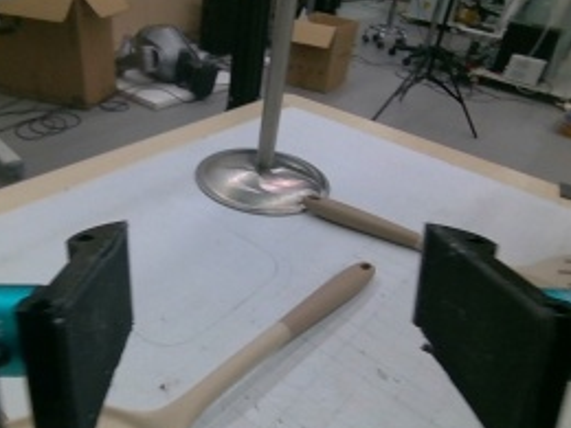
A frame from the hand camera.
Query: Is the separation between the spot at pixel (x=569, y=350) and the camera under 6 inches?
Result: yes
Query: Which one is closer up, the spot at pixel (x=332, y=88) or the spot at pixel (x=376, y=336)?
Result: the spot at pixel (x=376, y=336)
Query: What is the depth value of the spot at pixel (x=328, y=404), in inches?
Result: ~12 inches
